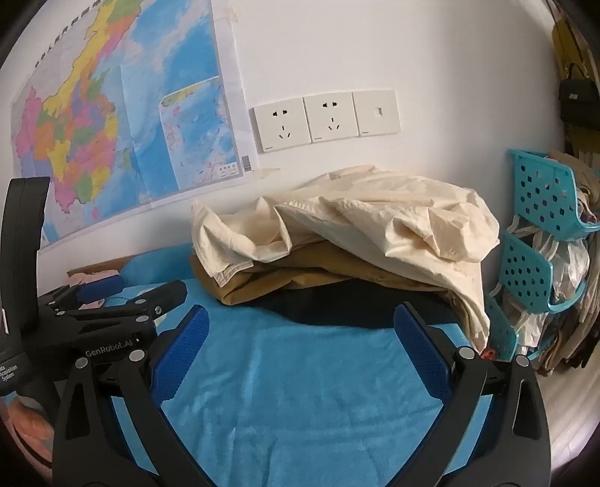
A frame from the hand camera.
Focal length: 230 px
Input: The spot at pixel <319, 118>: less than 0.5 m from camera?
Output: yes
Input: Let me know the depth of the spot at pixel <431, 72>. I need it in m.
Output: 0.279 m
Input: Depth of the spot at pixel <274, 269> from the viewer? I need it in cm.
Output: 30.9 cm
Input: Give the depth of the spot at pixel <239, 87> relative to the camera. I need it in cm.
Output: 31.2 cm
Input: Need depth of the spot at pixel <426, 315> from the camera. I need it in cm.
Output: 21.4 cm
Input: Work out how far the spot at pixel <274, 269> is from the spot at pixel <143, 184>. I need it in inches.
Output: 13.3 in
